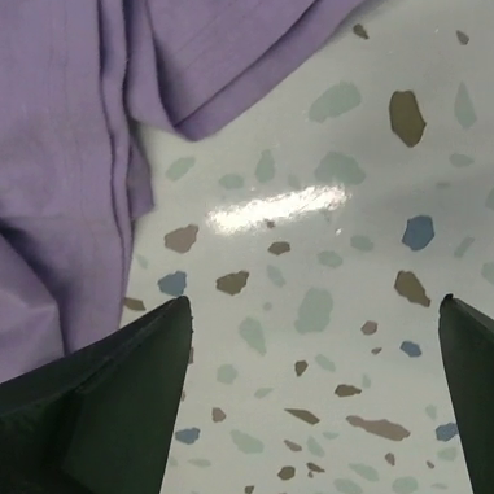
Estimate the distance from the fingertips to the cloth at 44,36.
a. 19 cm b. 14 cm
b.
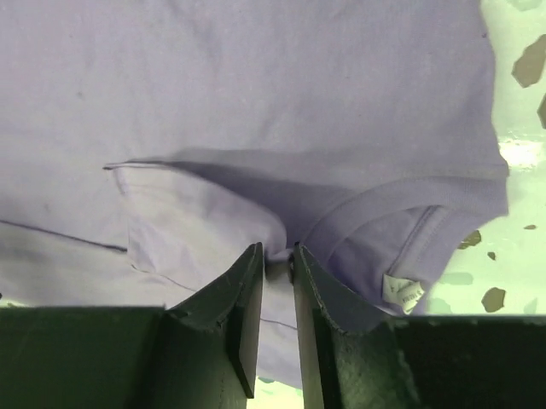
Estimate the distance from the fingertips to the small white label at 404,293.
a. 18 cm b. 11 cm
b.
